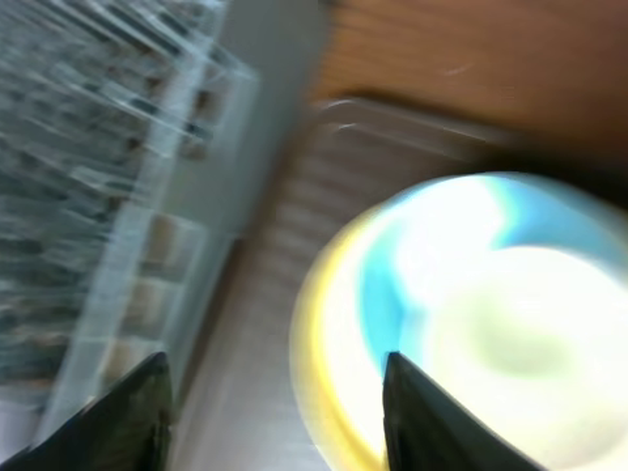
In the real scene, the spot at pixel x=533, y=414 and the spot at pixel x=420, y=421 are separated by 18.0 cm, point to point.
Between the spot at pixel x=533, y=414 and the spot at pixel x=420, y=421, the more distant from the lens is the spot at pixel x=533, y=414.
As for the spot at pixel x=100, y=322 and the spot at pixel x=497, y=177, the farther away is the spot at pixel x=100, y=322.
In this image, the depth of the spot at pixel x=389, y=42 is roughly 27.2 cm.
